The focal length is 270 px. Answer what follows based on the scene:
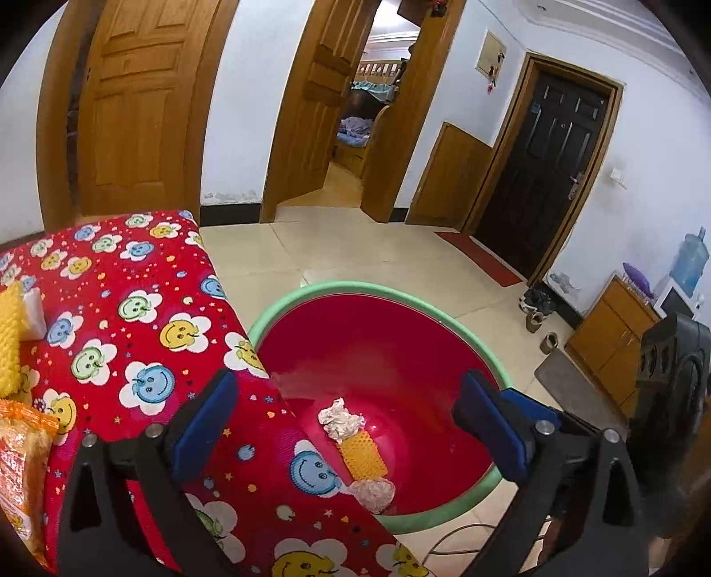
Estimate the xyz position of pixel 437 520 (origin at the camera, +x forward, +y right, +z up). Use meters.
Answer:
(0.119, 0.053, -0.141)

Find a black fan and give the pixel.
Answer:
[674,389]

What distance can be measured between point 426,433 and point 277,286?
903 millimetres

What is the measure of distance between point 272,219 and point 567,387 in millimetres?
1929

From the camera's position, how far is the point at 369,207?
2063mm

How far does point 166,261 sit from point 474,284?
171.4 centimetres

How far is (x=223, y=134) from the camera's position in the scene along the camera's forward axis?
1049mm

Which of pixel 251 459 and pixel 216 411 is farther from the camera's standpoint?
pixel 251 459

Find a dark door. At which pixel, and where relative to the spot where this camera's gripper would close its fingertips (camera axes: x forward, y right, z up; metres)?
(547, 165), offset (1.558, 1.661, 1.127)

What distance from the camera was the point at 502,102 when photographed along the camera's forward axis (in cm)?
166.9

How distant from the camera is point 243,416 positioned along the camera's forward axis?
0.429ft

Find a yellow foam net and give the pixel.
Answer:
(9,338)

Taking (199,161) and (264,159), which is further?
(264,159)

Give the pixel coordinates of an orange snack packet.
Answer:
(19,471)

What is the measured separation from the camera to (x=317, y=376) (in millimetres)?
358

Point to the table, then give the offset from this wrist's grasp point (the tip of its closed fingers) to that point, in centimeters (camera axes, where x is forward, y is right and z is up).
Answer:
(133, 284), offset (4.6, -18.4, 4.2)

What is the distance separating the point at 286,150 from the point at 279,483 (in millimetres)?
1496

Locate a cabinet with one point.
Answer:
[613, 338]

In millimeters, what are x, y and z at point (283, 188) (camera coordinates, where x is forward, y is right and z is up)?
(1747, -475, 727)

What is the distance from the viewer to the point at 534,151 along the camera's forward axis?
5.760ft

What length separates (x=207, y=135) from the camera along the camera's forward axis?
39.72 inches

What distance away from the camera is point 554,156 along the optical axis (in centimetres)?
161.4
